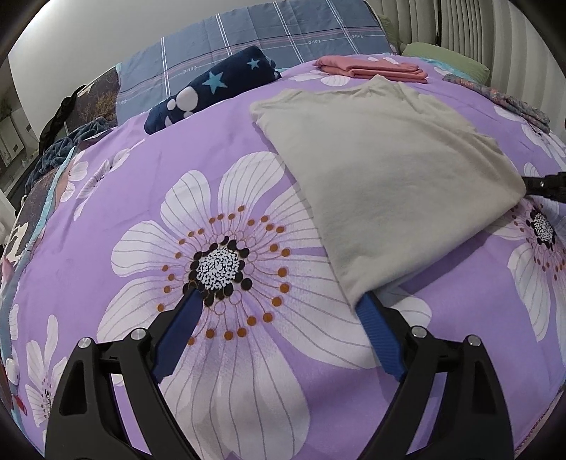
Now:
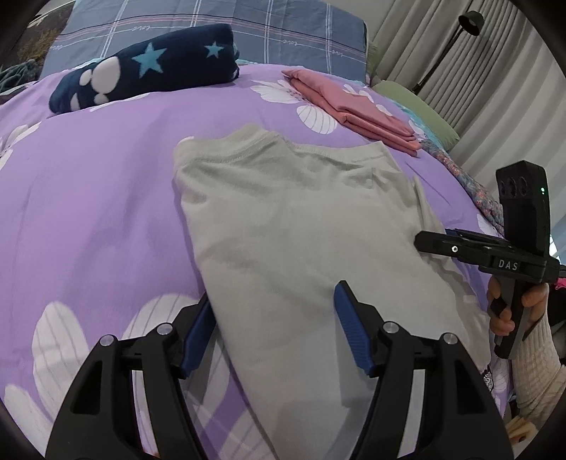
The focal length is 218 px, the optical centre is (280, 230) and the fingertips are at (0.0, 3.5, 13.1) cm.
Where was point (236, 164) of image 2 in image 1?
[281, 102]
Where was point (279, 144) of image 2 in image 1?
[304, 92]
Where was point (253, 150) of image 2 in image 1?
[289, 96]
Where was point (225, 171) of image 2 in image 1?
[276, 106]
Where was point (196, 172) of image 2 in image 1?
[261, 109]
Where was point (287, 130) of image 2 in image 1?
[311, 88]
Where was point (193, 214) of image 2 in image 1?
[264, 127]
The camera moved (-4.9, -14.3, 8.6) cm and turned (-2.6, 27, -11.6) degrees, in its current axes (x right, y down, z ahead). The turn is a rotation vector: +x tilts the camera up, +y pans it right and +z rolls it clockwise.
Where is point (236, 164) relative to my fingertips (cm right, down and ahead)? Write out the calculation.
In image 1: (281, 102)
Lens distortion: too large to triangulate
Depth by eye ~ 14.9 cm
Right of the camera ~ -3.2 cm
Down from the camera ~ -4.7 cm
Offset = (right, down, depth) - fingertips = (-3.2, -4.7, 14.9) - (0.0, 3.5, 13.1) = (-3.2, -8.2, 1.8) cm
Between the fingers? no
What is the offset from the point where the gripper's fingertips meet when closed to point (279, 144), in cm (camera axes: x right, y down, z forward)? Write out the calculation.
In image 1: (304, 92)
Lens distortion: too large to triangulate
Depth by eye ~ 17.5 cm
Right of the camera ~ -0.1 cm
Down from the camera ~ -7.3 cm
Offset = (right, down, depth) - fingertips = (-0.1, -7.3, 17.5) - (0.0, 3.5, 13.1) = (-0.1, -10.8, 4.4) cm
Between the fingers? no
